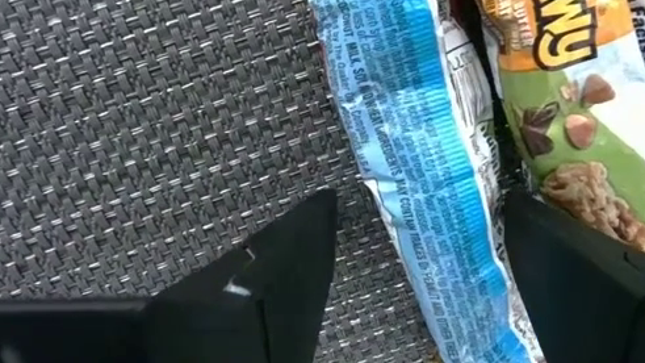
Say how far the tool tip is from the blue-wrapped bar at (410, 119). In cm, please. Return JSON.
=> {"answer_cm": 3.2}
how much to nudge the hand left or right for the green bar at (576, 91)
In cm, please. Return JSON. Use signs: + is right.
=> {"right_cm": 3.0}
